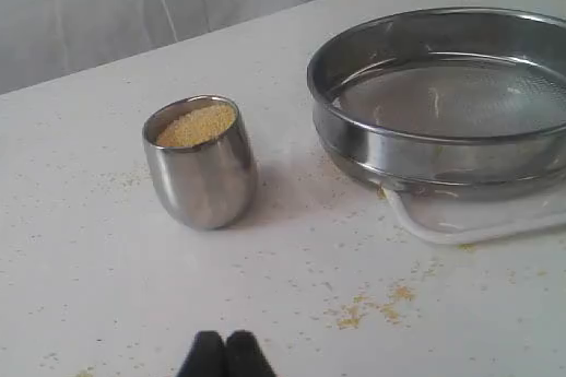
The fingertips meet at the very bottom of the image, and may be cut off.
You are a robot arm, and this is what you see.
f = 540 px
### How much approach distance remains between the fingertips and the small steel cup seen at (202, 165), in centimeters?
22.6 centimeters more.

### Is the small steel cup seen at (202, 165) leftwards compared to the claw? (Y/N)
Y.

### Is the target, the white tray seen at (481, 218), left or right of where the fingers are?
right

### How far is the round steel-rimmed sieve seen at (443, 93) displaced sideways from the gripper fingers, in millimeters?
Estimate: 186 millimeters to the right.

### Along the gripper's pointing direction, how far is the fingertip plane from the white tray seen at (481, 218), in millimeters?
About 219 millimeters along the axis.

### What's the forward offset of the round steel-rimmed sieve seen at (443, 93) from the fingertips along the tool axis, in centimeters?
Around 36.1 centimeters to go.

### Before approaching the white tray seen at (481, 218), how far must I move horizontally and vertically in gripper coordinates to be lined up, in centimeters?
It's 16.3 centimeters to the right and 4.2 centimeters down in the gripper's frame.

